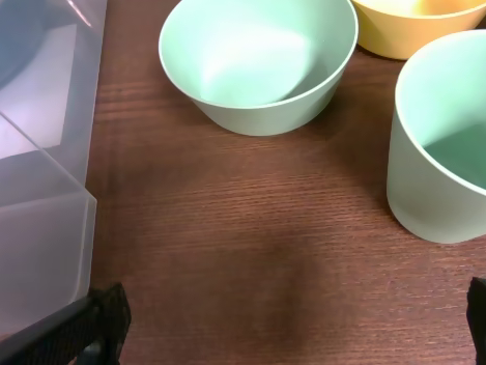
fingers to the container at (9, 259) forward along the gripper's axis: 0.050 m.
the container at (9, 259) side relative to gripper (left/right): Left.
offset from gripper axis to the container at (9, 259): 0.128 m left and 0.027 m down.
